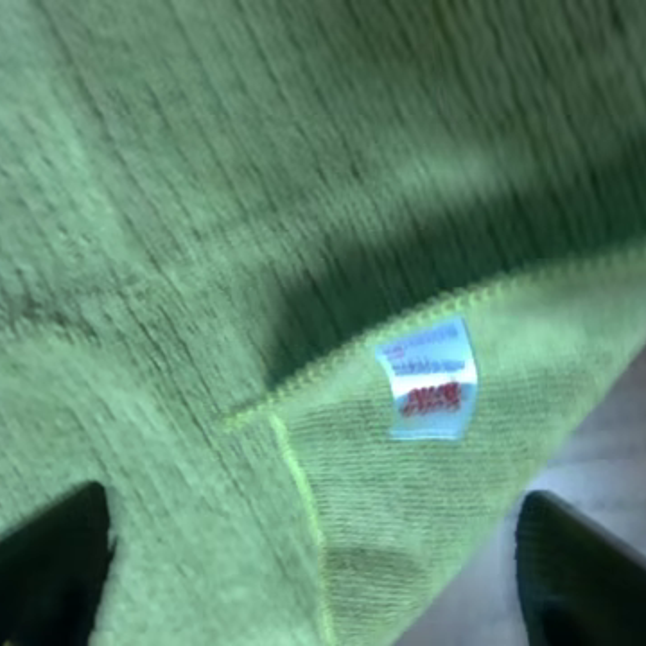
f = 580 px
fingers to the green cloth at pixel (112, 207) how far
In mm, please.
102
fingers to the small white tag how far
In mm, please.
62
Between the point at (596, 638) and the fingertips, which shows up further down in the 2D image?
the point at (596, 638)
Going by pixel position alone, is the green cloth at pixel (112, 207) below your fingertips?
no
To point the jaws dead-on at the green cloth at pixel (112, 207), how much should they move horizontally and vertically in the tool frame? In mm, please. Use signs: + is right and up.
-53, 35
